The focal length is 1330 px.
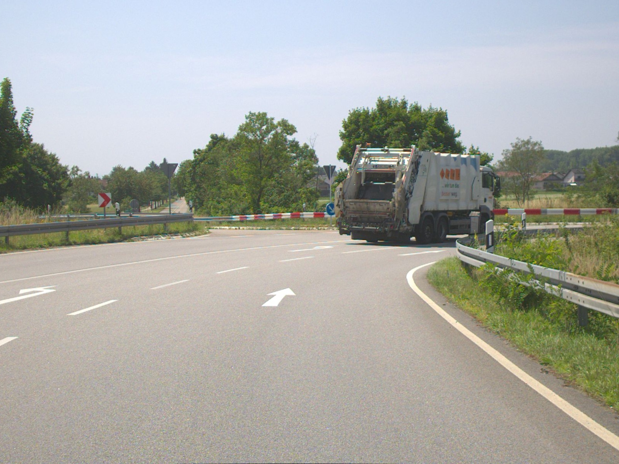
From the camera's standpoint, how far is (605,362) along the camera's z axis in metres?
12.1

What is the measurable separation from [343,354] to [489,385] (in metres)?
2.57

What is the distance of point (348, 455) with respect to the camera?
818 cm

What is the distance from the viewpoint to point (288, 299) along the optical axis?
21.3 m

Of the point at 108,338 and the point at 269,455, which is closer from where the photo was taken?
the point at 269,455

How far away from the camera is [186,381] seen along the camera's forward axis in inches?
447

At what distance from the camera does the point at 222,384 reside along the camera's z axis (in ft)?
36.8

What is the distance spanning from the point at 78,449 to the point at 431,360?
18.5 feet

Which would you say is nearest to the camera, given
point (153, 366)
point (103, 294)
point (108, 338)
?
point (153, 366)

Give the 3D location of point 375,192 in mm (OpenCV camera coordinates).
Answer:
(2432, -1448, 49300)

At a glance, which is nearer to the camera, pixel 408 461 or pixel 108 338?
pixel 408 461

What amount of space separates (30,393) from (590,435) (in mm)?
4417

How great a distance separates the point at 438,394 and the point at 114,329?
622cm

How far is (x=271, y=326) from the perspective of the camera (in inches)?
658

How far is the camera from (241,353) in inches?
535

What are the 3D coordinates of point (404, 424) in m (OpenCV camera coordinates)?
(0.67, 1.35, 9.36)

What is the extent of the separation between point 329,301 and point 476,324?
13.1 feet

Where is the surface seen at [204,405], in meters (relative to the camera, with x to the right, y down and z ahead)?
(-0.80, 1.31, 10.06)

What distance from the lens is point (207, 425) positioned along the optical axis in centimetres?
911

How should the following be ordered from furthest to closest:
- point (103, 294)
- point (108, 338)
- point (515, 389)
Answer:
point (103, 294)
point (108, 338)
point (515, 389)

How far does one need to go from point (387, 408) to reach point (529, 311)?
852 centimetres

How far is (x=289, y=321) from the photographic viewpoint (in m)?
17.5

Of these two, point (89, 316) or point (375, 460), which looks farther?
point (89, 316)
